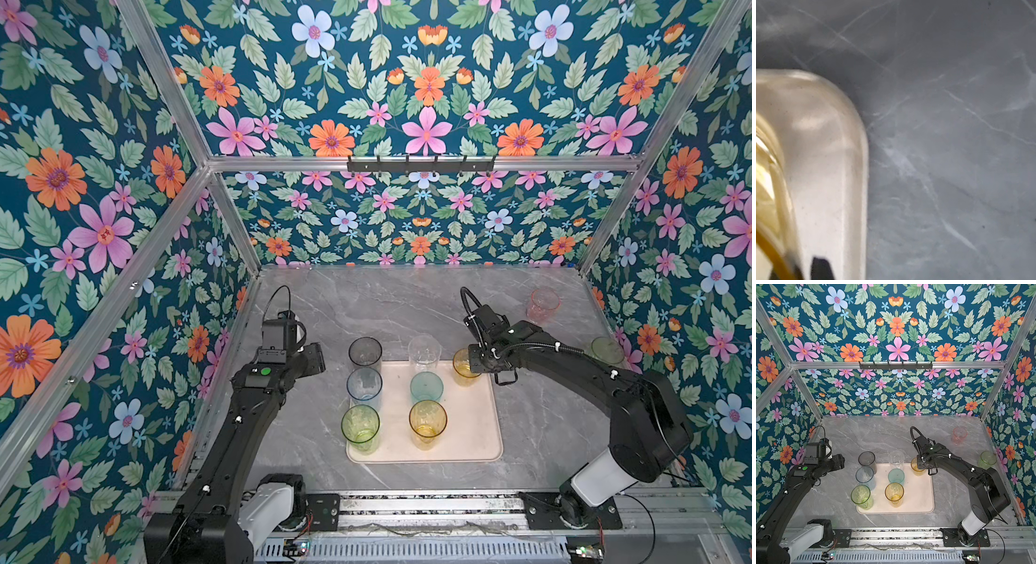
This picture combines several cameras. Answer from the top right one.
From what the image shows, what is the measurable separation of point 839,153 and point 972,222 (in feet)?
0.244

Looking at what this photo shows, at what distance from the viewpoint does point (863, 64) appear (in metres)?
0.172

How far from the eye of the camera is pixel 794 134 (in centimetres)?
16.7

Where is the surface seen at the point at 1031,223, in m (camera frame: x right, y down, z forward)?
(0.061, 0.035, 0.215)

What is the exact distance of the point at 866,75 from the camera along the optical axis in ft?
0.571

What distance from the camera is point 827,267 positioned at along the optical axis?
9.2 centimetres

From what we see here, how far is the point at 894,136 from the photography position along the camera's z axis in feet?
0.606

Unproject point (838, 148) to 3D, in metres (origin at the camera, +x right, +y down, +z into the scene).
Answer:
(-0.027, 0.003, 0.174)

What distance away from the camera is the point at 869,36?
0.557ft

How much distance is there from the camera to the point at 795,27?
159mm

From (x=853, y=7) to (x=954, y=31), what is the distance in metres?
0.049

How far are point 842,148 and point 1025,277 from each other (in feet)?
0.369

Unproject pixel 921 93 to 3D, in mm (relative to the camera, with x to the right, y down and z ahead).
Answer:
(11, -22, 183)

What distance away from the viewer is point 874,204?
0.190 meters

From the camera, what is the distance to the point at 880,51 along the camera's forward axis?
0.173 metres
